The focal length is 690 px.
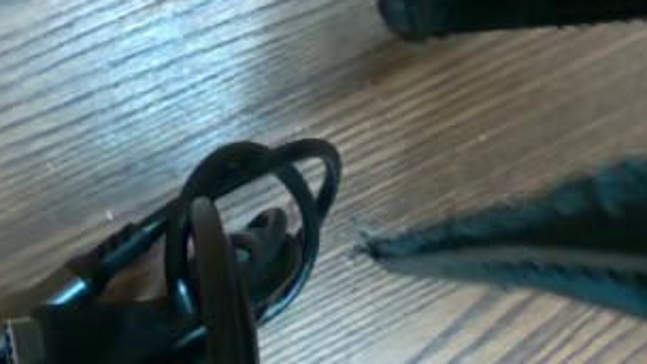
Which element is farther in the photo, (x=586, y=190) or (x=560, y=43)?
(x=560, y=43)

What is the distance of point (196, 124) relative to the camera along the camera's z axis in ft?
0.72

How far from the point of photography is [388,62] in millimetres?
237

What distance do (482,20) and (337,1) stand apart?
2.52 inches

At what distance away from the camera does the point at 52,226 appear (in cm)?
20.5

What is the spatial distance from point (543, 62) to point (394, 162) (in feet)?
0.21

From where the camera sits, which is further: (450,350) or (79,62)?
(450,350)

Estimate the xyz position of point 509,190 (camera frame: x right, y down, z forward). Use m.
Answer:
(0.064, 0.003, 0.250)

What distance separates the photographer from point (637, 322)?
0.27 m

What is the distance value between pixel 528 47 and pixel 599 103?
3.4 centimetres

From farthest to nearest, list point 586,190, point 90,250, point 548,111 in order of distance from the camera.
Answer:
1. point 548,111
2. point 90,250
3. point 586,190

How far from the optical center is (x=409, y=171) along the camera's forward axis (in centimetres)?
23.9

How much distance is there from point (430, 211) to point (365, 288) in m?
0.04

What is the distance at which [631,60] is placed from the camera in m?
0.26

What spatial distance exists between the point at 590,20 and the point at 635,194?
8.1 cm

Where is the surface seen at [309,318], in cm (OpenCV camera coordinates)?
(-0.5, 4.5, 22.9)

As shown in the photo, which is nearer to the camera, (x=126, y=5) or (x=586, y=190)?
(x=586, y=190)

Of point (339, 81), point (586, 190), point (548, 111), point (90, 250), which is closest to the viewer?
point (586, 190)

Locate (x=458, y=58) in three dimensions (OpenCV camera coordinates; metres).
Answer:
(0.045, -0.041, 0.245)

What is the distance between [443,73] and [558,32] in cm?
4.6

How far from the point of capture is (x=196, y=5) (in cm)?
21.8

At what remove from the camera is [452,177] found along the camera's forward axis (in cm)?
24.4

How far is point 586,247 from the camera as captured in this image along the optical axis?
0.398 ft
